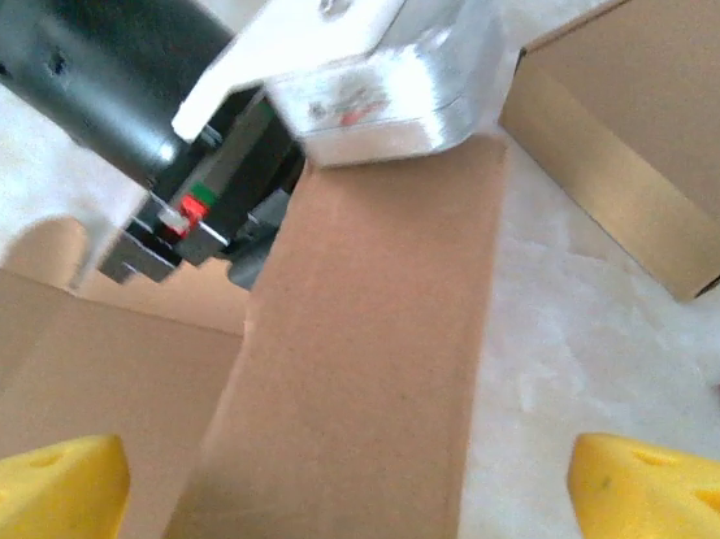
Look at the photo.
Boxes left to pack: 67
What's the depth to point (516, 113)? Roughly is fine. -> 30 centimetres
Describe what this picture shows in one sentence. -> Between two yellow fingertips, the camera looks down at brown cardboard pieces on a pale surface, with a black cylindrical device and a silvery metal part near the top.
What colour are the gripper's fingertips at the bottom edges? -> Bright yellow
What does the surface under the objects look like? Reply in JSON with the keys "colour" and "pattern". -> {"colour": "whitish", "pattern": "mottled, marble-like"}
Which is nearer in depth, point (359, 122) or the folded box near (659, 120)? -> point (359, 122)
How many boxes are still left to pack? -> There are 67 boxes left to pack.
